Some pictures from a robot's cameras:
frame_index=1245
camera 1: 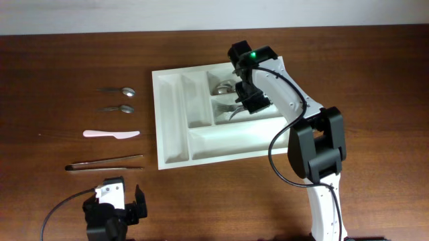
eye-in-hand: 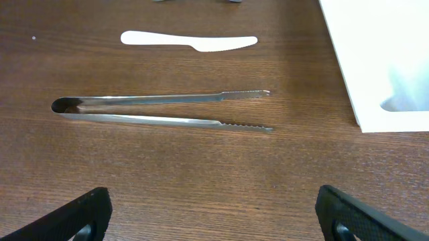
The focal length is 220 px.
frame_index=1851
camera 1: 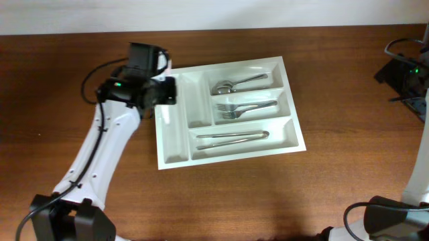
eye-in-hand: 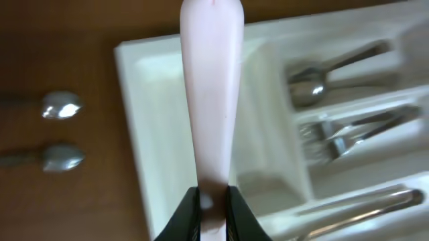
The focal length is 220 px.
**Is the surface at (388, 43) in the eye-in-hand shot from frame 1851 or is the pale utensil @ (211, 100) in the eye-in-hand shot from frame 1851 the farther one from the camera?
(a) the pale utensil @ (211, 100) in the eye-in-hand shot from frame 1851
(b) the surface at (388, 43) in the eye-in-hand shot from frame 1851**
(b) the surface at (388, 43) in the eye-in-hand shot from frame 1851

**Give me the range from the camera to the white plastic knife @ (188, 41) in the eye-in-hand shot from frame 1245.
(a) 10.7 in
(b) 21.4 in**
(a) 10.7 in

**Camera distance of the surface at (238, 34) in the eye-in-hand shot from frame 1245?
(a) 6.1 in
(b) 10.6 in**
(b) 10.6 in

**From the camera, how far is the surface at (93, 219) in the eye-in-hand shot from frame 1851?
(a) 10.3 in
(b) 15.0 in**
(a) 10.3 in

